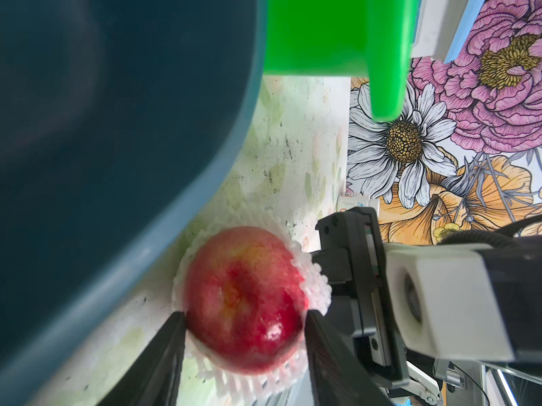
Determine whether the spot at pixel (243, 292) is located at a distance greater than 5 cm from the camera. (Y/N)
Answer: Y.
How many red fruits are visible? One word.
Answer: One
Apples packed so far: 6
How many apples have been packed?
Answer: 6 apples
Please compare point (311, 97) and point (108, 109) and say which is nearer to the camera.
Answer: Point (108, 109).
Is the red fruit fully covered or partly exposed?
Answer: It is partly exposed, sitting in a white foam net.
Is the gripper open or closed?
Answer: It is open
